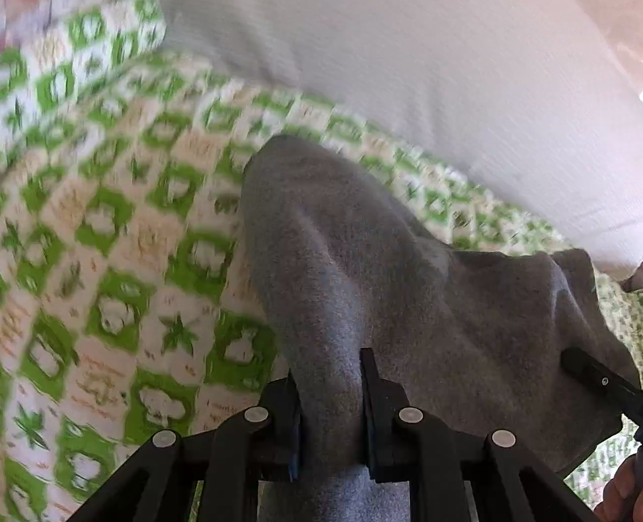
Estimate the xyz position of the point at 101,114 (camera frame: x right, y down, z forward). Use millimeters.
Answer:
(-188, -127, 188)

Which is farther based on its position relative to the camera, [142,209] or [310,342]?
[142,209]

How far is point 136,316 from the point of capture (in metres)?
0.142

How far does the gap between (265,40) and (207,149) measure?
20.0 centimetres

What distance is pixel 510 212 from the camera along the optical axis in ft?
1.125

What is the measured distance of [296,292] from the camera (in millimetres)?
98

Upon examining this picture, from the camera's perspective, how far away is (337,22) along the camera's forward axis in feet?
0.906

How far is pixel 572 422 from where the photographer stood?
110 mm

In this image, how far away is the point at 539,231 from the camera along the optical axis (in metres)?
0.353

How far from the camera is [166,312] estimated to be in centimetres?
15.0

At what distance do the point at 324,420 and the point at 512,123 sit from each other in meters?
0.421

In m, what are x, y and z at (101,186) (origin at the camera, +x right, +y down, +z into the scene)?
(-0.149, -0.052, 0.164)

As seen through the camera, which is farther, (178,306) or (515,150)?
(515,150)

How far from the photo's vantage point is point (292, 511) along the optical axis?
0.064 meters

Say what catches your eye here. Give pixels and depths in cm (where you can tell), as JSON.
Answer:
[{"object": "green-and-white patterned bedspread", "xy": [88, 250], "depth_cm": 14.4}, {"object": "grey fleece pants", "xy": [367, 269]}, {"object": "large white pillow", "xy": [436, 66], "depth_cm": 30.6}]

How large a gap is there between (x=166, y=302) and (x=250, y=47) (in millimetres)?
308

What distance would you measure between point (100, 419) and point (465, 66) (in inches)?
18.71

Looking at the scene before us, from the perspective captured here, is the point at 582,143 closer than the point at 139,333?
No
